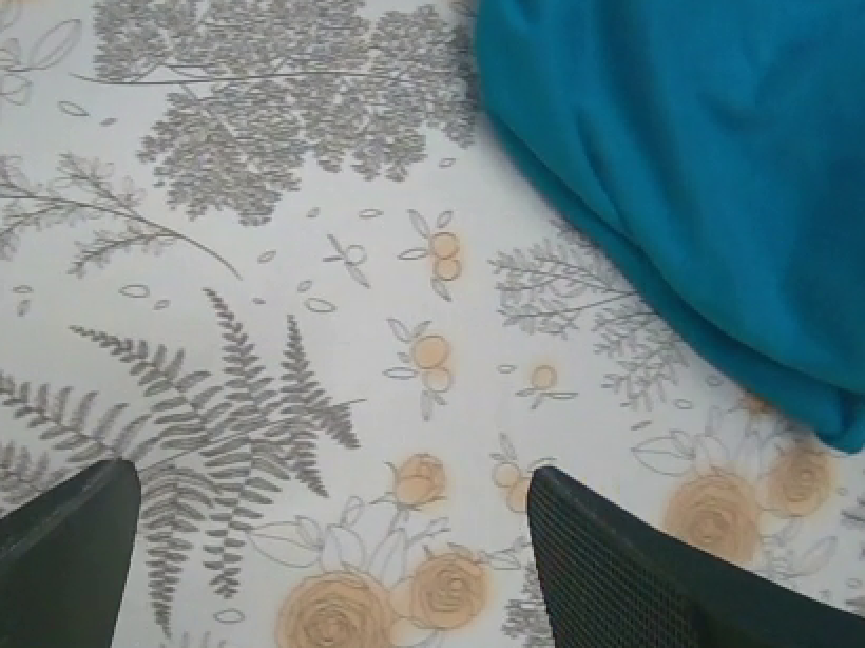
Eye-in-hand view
Q1. What is the separation between the fingertips and the teal cloth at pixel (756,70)?
A1. approx. 217 mm

